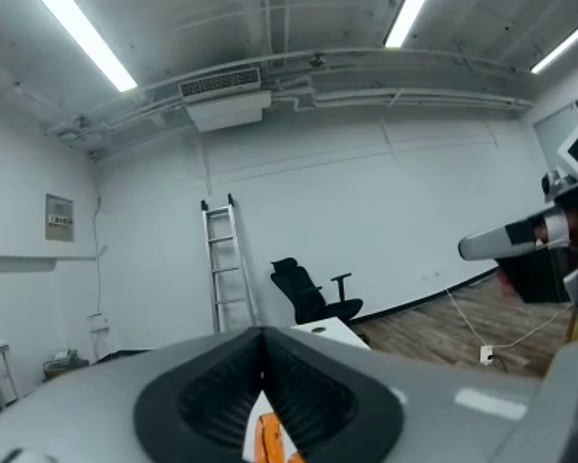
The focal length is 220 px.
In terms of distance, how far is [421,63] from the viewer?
7.972ft

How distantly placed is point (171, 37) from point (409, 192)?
321.4 cm

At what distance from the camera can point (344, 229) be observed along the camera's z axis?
2.564 metres

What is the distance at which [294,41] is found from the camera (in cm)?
201.5

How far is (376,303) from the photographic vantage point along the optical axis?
8.277ft

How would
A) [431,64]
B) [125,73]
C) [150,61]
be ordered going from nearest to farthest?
[125,73], [150,61], [431,64]

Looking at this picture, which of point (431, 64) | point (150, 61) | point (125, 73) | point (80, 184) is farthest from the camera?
point (431, 64)

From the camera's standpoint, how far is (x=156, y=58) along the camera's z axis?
63.21 inches

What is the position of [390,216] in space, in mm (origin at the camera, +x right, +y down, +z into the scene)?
(1267, -183, 2639)

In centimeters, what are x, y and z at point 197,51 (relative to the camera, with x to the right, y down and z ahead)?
(-88.7, -185.3, 171.9)

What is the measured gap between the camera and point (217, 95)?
1901 mm

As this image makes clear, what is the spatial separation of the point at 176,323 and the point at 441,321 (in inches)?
112.95

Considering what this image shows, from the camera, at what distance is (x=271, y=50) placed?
5.982ft

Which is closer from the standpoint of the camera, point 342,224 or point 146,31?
point 146,31

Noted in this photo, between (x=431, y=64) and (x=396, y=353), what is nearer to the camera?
(x=396, y=353)

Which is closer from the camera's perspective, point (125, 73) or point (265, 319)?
point (125, 73)

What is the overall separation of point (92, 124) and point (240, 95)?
1759 millimetres

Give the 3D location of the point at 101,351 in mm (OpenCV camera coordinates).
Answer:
(-2174, 1478, 1863)

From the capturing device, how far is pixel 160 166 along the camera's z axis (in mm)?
2398

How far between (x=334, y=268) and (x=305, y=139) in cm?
162.1

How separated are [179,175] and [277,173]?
1201mm

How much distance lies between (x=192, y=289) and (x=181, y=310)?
11.89 inches

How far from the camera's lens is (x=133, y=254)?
2.251 m
